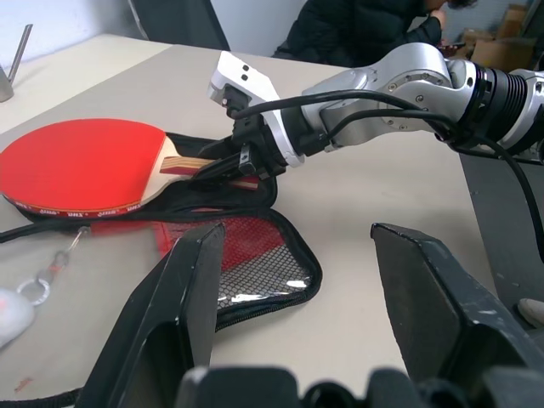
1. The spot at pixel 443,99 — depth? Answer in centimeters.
Close to 25.4 cm.
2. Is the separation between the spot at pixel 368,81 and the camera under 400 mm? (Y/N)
Y
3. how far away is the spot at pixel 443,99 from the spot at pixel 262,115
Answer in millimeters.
Roughly 143 mm.
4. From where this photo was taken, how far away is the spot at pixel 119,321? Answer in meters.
Close to 0.063 m.
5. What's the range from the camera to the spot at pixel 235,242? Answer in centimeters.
The spot at pixel 235,242 sits about 29.9 cm away.
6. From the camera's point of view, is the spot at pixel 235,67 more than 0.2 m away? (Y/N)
Y
